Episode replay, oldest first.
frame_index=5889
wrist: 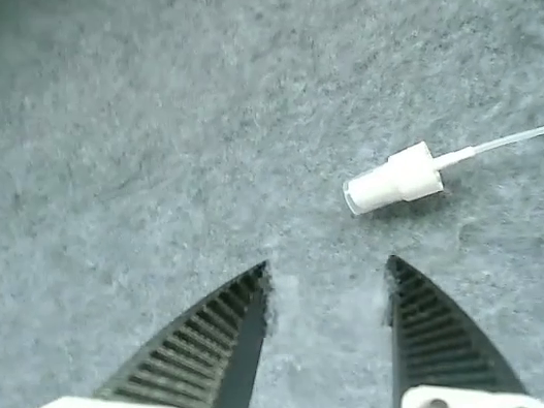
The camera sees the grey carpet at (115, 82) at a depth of 27.7 centimetres.
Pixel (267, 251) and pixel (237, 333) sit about 13.4 centimetres from each other.
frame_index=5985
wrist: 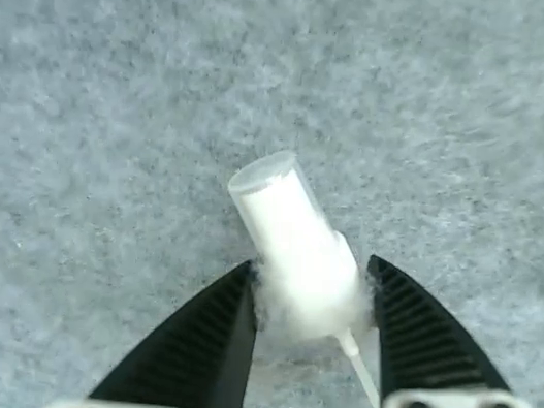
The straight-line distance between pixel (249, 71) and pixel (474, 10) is 5.8 centimetres.
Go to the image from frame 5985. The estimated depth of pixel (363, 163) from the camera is 13.5 centimetres.
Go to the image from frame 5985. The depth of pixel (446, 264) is 14.9 centimetres.
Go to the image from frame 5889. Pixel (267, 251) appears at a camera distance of 24.2 centimetres.
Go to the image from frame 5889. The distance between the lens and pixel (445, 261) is 21.2 centimetres.
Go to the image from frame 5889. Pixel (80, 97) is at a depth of 28.6 centimetres.
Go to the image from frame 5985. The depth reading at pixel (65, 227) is 15.3 centimetres.
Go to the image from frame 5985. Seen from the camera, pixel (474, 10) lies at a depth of 11.4 centimetres.
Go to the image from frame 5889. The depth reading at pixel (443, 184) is 21.2 centimetres.
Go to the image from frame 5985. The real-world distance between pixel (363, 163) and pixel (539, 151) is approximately 4.9 centimetres.
